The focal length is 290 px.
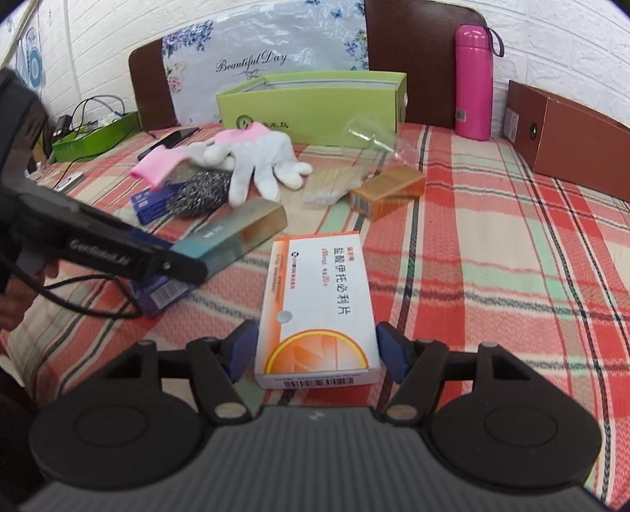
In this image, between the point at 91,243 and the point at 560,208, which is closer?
the point at 91,243

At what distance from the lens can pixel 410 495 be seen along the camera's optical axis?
0.033 metres

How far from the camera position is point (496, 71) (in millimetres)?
374

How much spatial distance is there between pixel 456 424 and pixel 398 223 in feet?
0.739

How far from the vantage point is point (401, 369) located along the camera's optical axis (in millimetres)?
97

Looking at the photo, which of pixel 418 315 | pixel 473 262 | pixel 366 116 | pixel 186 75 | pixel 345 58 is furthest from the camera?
pixel 186 75

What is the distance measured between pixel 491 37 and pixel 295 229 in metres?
0.424

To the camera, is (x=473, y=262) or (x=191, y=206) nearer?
(x=473, y=262)

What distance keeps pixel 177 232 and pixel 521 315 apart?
311mm

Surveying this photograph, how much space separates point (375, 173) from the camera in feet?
1.095

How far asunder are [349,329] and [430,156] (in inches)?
12.16

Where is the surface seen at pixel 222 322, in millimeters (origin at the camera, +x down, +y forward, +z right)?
(46, 190, -63)

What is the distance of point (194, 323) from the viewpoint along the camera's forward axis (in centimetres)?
19.0

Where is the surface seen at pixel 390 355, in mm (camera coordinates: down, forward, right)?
(40, 111, 30)

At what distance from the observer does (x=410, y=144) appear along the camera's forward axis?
1.167ft

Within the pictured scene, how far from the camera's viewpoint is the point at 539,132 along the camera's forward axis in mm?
276

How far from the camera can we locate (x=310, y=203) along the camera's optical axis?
11.62 inches

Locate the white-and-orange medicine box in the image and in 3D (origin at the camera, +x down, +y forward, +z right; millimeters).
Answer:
(321, 307), at (27, 148, 3)
